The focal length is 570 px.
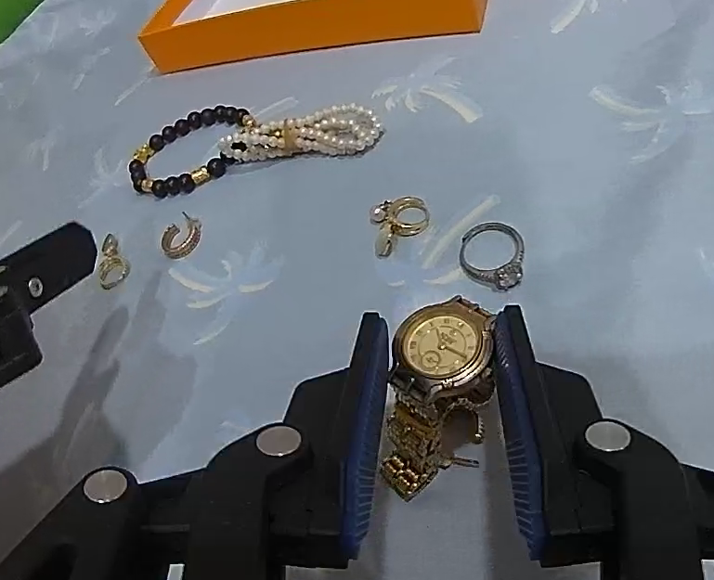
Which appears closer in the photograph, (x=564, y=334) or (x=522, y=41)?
(x=564, y=334)

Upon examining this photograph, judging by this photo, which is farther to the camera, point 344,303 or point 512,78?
point 512,78

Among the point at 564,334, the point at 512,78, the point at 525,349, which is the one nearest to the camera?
the point at 525,349

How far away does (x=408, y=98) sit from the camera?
235 mm

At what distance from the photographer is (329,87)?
0.850 ft

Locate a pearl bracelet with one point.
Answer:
(314, 135)

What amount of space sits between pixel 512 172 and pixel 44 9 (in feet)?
1.81

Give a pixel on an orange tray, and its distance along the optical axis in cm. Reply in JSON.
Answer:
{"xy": [346, 21], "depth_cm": 25.9}

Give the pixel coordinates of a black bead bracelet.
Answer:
[184,151]

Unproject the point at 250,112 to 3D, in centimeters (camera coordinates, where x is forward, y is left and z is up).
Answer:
(27.0, 5.4, 8.5)

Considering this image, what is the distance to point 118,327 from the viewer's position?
221 mm

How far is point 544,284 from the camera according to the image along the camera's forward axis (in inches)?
6.50

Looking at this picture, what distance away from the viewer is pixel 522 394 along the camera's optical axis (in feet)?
0.31

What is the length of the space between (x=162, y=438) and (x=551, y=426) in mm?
141

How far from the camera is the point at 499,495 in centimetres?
13.9

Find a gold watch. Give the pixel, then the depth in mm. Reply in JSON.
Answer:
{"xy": [444, 353], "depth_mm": 124}

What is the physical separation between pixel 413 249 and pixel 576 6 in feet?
0.49

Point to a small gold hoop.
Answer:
(467, 425)

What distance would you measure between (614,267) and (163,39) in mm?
279

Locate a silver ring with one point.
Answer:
(492, 258)

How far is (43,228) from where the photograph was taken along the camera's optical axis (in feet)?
0.93

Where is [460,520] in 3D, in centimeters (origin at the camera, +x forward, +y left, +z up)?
(13.9, -2.5, -6.0)

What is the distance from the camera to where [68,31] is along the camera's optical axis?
1.502 ft
